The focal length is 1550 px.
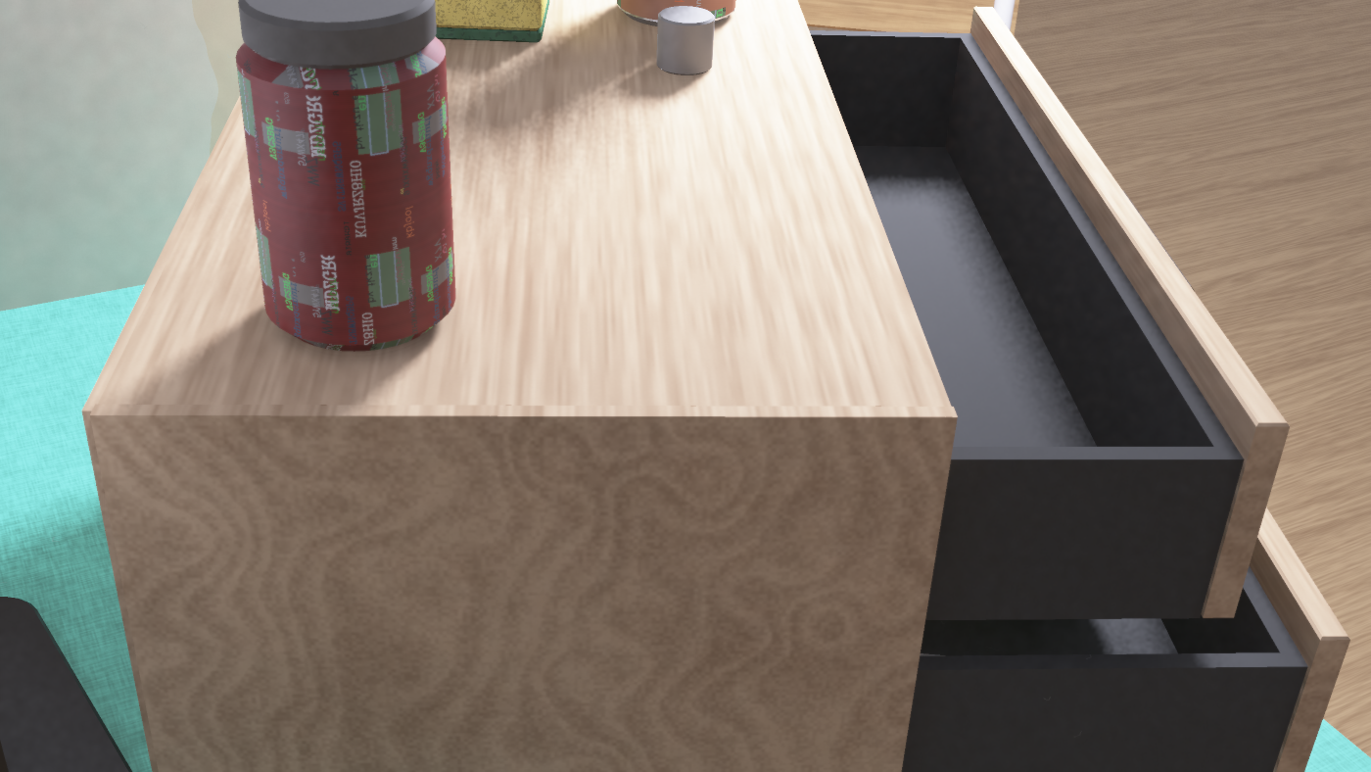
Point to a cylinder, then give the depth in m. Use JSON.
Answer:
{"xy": [685, 40], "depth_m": 0.767}

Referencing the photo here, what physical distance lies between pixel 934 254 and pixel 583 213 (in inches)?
10.24

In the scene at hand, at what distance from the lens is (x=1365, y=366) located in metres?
2.583

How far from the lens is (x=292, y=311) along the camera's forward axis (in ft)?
1.728

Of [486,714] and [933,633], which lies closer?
[486,714]

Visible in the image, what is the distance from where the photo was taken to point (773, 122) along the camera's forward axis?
72.9 centimetres

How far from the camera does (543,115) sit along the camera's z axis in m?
0.726

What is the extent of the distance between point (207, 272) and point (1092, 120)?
10.309ft

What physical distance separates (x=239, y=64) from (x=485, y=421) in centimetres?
13.8

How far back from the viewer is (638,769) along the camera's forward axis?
592mm

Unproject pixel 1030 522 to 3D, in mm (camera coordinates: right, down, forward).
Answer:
(124, 49, 555)

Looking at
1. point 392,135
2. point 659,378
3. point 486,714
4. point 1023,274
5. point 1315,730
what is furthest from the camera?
point 1023,274

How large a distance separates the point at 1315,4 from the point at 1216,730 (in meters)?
4.148

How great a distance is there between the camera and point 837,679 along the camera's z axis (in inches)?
22.60

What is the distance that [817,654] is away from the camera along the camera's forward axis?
22.32 inches

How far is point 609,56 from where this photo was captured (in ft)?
2.613

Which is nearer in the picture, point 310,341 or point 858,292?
point 310,341

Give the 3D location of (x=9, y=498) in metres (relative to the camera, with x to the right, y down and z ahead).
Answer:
(-0.415, 0.069, 0.950)
